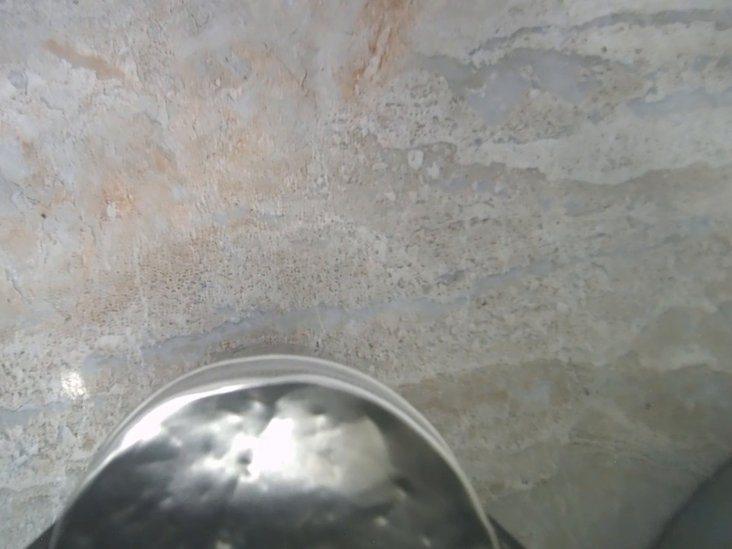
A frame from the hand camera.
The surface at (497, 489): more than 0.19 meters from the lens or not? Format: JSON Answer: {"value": false}
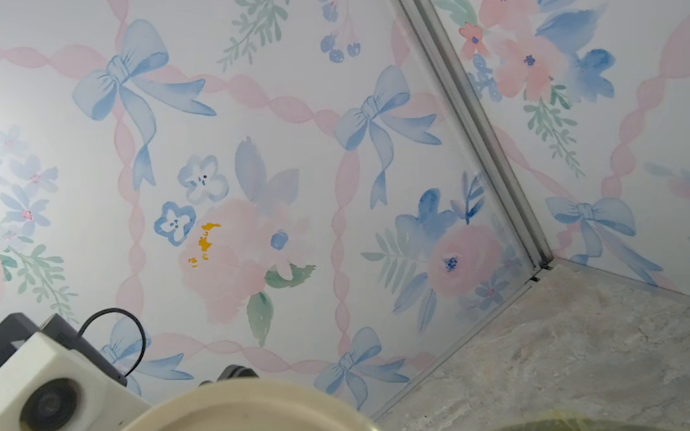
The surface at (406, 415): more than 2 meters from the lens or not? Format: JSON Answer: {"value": false}
